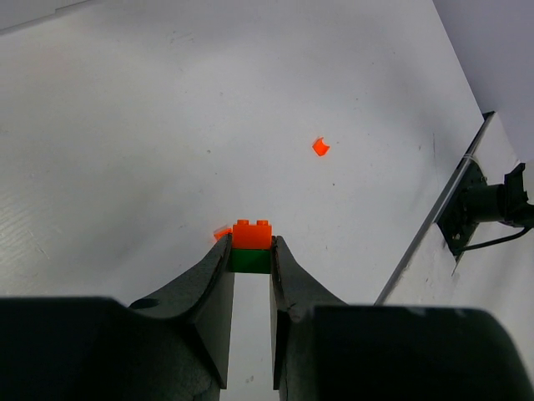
Operator: What's the biggest dimension of the orange plastic brick at pixel column 247, row 236?
Robot: around 1.5 cm
Operator: What distance separates the small dark green lego at pixel column 245, row 261 from the orange plastic brick at pixel column 247, row 236?
Robot: around 1.0 cm
Operator: Range to the orange plastic brick at pixel column 247, row 236?
Robot: around 13.0 cm
